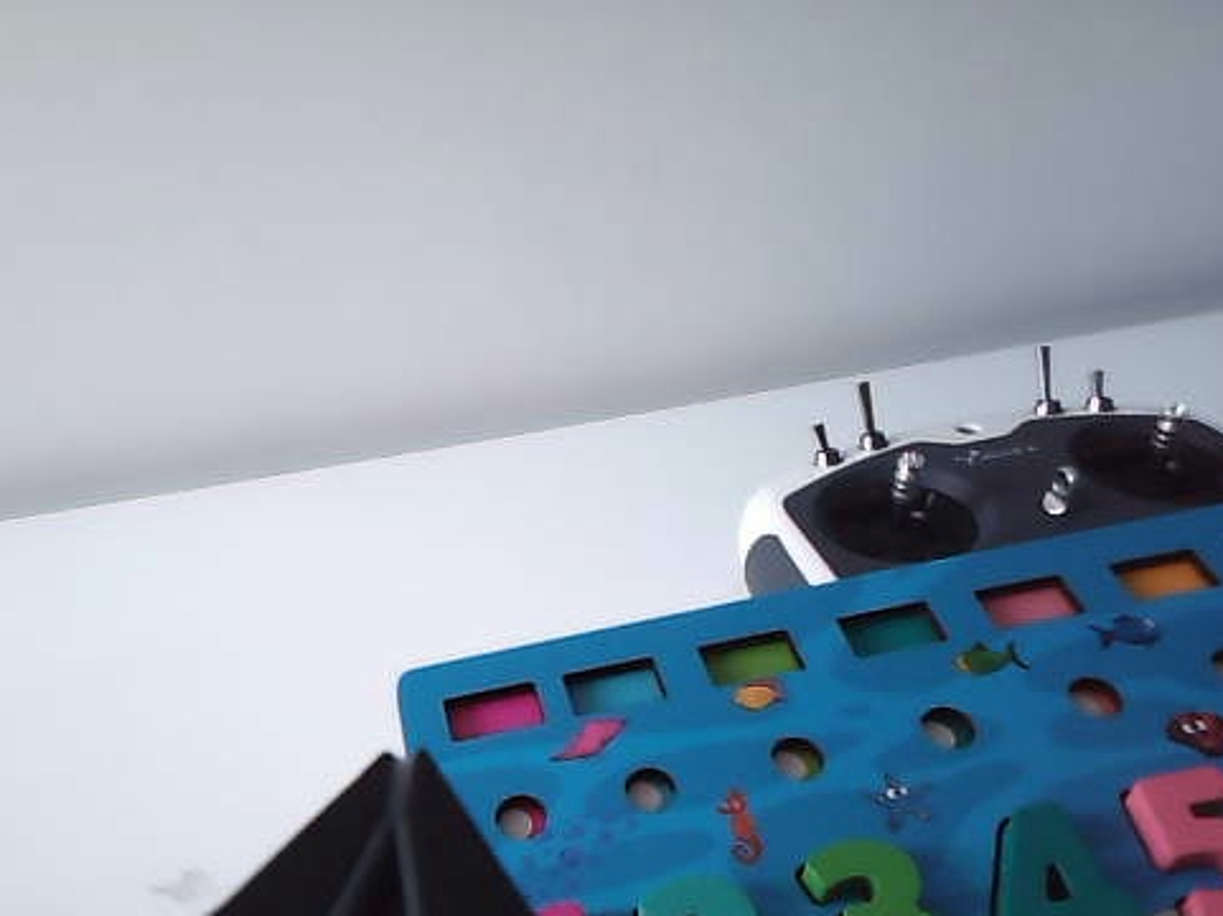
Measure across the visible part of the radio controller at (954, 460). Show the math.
Real size ≈ 15.5 cm
Edge pixels: (751, 501), (1187, 414)
Size in pixels = √((1187 − 751)² + (501 − 414)²) = 445 px
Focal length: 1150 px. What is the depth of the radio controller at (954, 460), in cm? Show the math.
Distance from the camera = focal length × real size ÷ size in pixels = 1150 × 15.5 ÷ 445 = 40.1 cm
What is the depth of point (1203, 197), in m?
0.601
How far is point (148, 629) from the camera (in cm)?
46.4
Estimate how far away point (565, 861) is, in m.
0.276
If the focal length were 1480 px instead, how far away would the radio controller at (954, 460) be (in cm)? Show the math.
Distance from the camera = focal length × real size ÷ size in pixels = 1480 × 15.5 ÷ 445 = 51.6 cm
